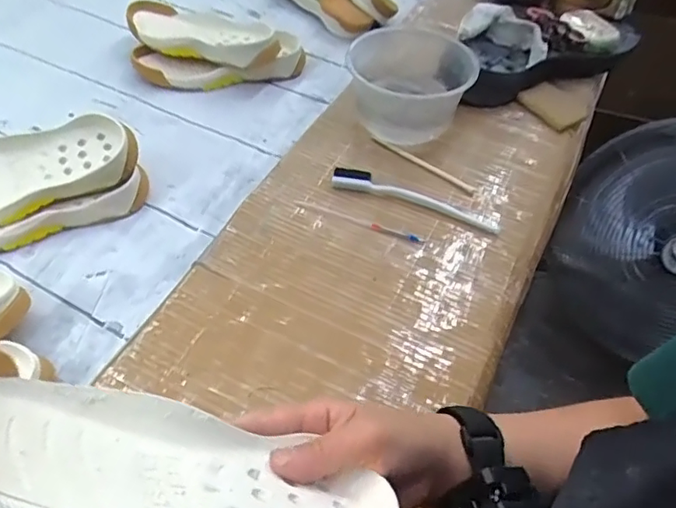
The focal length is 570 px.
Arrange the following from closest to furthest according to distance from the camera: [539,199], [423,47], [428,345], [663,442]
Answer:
1. [663,442]
2. [428,345]
3. [539,199]
4. [423,47]

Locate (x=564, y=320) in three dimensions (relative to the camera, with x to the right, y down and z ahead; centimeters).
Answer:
(52.3, 15.4, 131.6)

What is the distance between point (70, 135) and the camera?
57.1cm

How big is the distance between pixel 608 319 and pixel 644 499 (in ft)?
3.870

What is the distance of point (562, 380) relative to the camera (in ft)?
4.288

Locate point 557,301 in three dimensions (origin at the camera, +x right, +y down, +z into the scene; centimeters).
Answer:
(51.4, 11.2, 133.5)

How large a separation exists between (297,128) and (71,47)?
34.1cm

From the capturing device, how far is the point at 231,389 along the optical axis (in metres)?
0.428

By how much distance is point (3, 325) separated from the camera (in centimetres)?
45.0

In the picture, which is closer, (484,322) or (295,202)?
(484,322)

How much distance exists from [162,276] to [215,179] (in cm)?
14.1

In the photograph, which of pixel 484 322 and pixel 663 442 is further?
pixel 484 322

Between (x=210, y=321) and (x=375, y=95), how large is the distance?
278mm

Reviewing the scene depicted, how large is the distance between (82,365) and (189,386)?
0.116m

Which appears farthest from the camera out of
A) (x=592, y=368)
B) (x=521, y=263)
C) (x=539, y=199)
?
(x=592, y=368)

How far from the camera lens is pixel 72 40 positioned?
771mm

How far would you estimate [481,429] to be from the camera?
337mm

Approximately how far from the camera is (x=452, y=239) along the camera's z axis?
0.534 m

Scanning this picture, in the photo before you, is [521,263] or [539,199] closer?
[521,263]

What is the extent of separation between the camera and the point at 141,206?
0.585m

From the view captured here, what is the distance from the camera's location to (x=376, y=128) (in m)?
0.612

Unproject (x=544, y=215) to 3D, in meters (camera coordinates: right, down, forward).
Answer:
(0.210, -0.039, 0.579)

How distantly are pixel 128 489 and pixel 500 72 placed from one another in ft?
2.015
